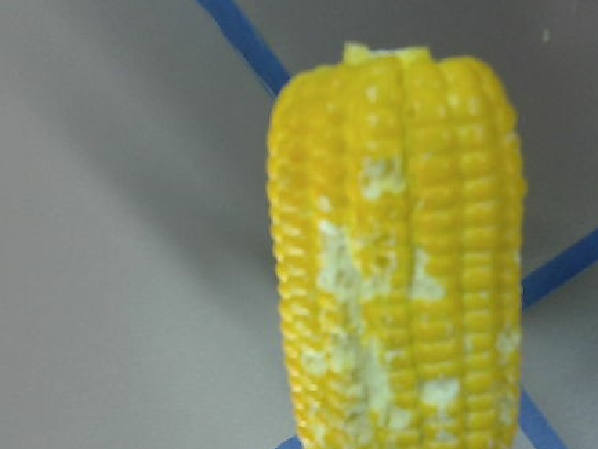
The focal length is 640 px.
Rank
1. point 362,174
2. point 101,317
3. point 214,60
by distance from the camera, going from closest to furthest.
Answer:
point 362,174 → point 214,60 → point 101,317

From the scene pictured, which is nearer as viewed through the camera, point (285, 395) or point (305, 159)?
point (305, 159)

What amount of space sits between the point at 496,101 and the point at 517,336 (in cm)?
4.7

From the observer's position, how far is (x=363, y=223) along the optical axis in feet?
0.38

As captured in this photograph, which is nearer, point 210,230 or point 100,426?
point 210,230

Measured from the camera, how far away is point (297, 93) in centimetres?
12.3

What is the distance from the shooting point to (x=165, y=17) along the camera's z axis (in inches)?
9.23

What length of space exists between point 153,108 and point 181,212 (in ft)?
0.13

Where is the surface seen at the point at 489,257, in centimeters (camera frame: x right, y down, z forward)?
(3.6, 0.6, 11.8)

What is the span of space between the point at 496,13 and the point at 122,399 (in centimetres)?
20.4

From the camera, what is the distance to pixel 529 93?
22.1cm

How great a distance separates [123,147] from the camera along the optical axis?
245 mm

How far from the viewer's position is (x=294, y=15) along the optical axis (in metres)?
0.23

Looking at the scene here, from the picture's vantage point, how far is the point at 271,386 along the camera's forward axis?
0.25m

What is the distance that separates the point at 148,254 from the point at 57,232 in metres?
0.04

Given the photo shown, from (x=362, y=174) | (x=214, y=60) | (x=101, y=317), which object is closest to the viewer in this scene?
(x=362, y=174)

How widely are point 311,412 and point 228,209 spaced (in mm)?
123

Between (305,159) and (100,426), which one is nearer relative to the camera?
(305,159)

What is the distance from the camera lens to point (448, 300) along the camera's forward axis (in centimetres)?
11.9

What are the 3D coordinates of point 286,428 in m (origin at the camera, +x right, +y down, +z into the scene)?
(-0.005, 0.082, 0.255)

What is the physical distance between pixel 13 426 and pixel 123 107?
140mm

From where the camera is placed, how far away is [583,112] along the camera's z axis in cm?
21.9

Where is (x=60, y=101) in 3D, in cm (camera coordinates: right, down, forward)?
(-8.7, -4.4, 24.5)
